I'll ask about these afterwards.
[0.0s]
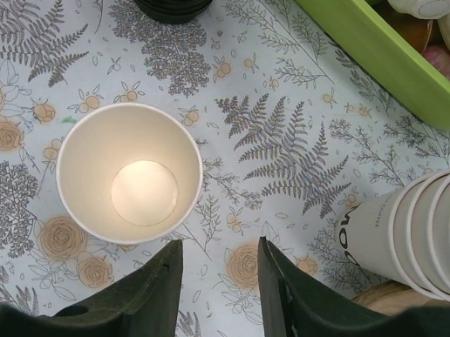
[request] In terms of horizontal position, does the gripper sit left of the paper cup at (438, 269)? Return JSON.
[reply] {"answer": true}
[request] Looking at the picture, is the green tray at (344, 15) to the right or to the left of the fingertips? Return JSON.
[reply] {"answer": "right"}
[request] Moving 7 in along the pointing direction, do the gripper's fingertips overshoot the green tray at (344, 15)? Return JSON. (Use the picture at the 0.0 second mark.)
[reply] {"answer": false}
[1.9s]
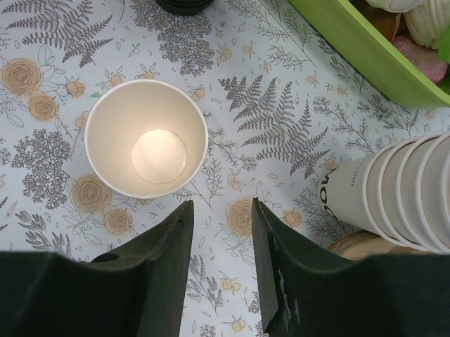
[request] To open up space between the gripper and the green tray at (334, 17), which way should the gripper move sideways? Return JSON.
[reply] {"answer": "left"}
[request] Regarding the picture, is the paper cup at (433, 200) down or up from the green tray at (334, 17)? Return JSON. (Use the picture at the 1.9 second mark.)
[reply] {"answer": "down"}
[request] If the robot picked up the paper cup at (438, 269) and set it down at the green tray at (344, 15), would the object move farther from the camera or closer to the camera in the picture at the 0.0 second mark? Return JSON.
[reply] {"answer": "farther"}
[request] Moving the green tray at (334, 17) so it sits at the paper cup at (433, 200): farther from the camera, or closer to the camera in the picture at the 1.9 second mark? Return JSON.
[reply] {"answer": "closer"}
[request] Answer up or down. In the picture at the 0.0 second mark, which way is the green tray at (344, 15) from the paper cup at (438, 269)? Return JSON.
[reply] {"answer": "up"}
